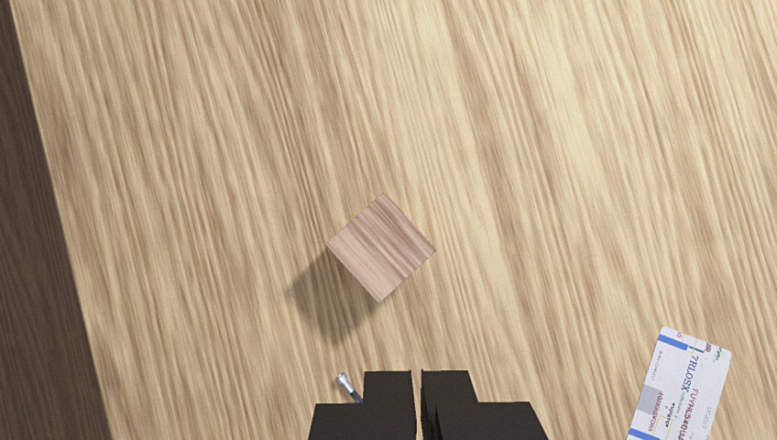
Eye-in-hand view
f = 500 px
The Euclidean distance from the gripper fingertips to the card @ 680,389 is 27.8 cm.
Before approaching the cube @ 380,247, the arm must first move 1.0 cm to the left and 0.4 cm up.
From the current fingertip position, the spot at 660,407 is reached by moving 17.8 cm to the right, 11.5 cm down and 16.6 cm forward.
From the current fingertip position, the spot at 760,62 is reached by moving 26.6 cm to the right, 11.4 cm up and 24.5 cm forward.
